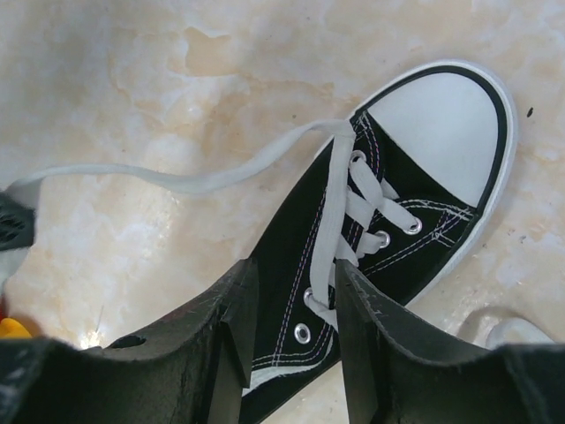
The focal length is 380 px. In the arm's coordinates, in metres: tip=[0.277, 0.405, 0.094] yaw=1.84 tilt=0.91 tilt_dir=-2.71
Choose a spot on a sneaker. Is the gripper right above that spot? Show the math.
Sneaker: at (390, 202)
Spot straight below the gripper: (304, 261)
Gap right in the picture: about 0.038 m
Gap up in the picture: about 0.027 m
Picture right, in the arm's axes = (cos(yaw), sin(yaw)) = (cos(1.84), sin(1.84)) = (-0.266, 0.964)
Picture up, in the arm's axes = (-sin(yaw), cos(yaw)) = (-0.964, -0.266)
Move = gap right * picture right + gap up * picture up = 0.038 * (-0.266, 0.964) + 0.027 * (-0.964, -0.266) = (-0.036, 0.029) m
Goal = tip + move = (0.277, 0.405) + (-0.036, 0.029) = (0.241, 0.434) m
Distance to move = sqrt((-0.036)^2 + 0.029^2) = 0.046 m
Lined up (within 0.02 m)? 0.046 >= 0.02, so no
